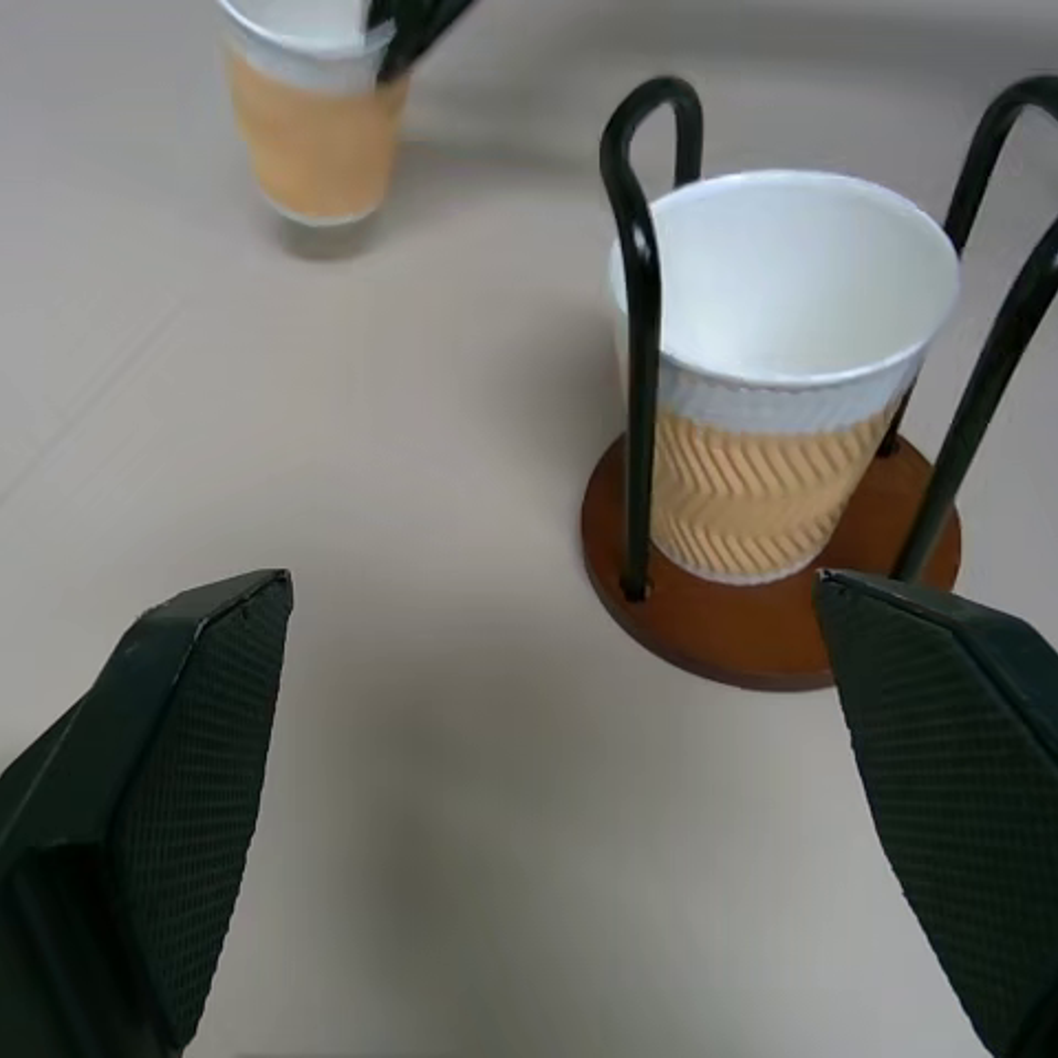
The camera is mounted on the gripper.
Would you mind estimating how wide the paper cup at pixel (807, 281) is? I need it in cm.
Just about 5.5 centimetres.

What size is the paper cup at pixel (807, 281) along its longest edge? I need it in cm.
Best guess, 10.4 centimetres.

What distance separates the paper cup at pixel (807, 281) from the camera? I need it in cm.
Close to 22.2 centimetres.

